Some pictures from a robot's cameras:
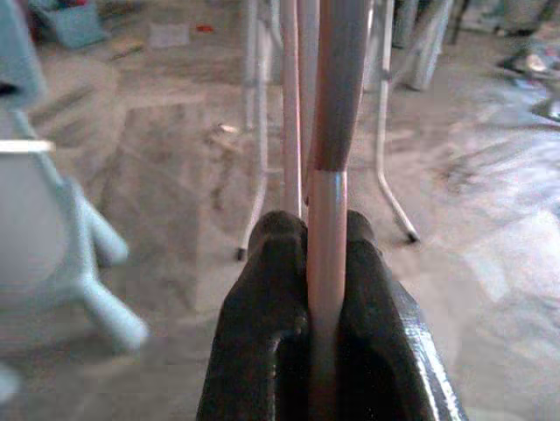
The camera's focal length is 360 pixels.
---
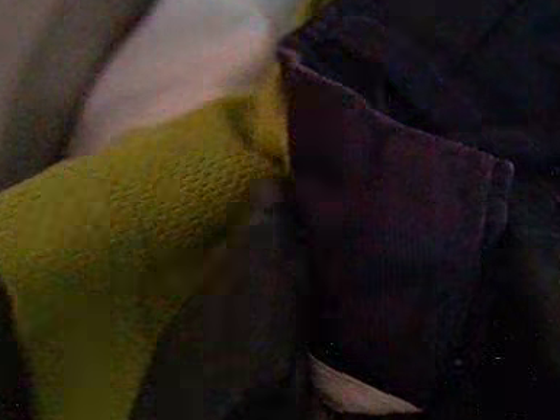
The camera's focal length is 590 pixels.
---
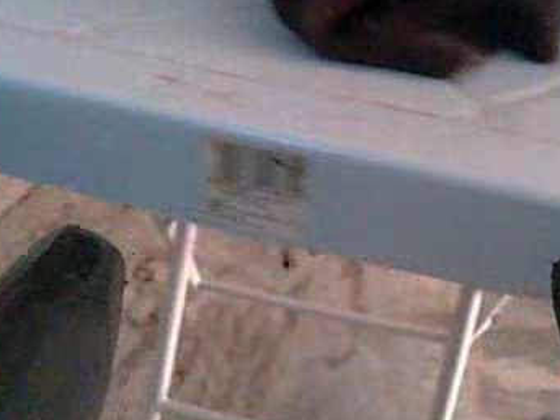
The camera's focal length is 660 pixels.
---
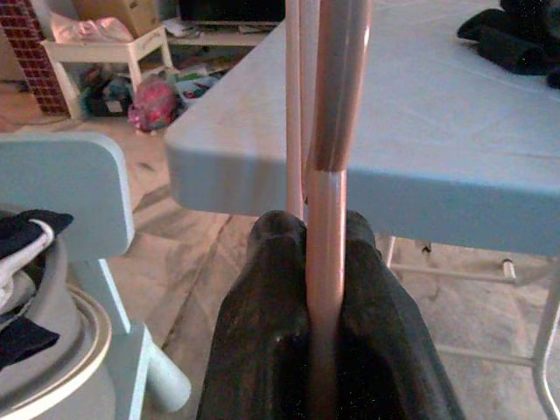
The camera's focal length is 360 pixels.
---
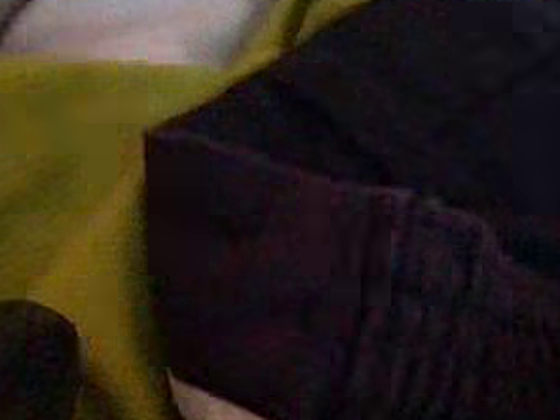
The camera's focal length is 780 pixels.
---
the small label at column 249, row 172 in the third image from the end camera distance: 8 in.
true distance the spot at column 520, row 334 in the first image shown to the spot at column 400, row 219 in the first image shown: 16 in.
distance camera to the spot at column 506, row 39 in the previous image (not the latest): 13 in.
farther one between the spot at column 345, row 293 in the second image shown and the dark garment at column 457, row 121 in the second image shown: The dark garment at column 457, row 121 in the second image shown.
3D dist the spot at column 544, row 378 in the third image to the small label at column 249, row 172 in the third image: 40 in.
